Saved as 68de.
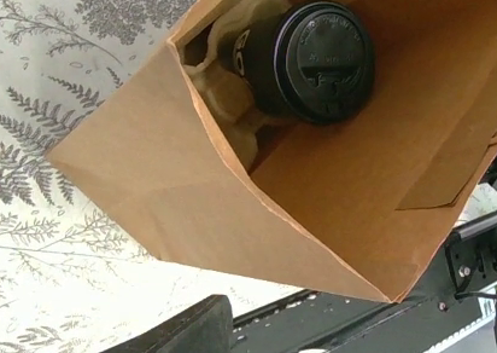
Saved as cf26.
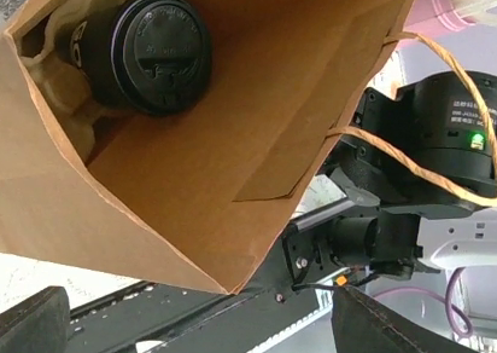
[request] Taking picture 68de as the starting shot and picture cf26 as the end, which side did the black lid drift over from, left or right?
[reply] right
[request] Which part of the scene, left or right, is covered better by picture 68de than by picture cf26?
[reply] left
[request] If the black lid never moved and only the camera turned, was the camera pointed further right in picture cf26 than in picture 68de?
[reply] yes
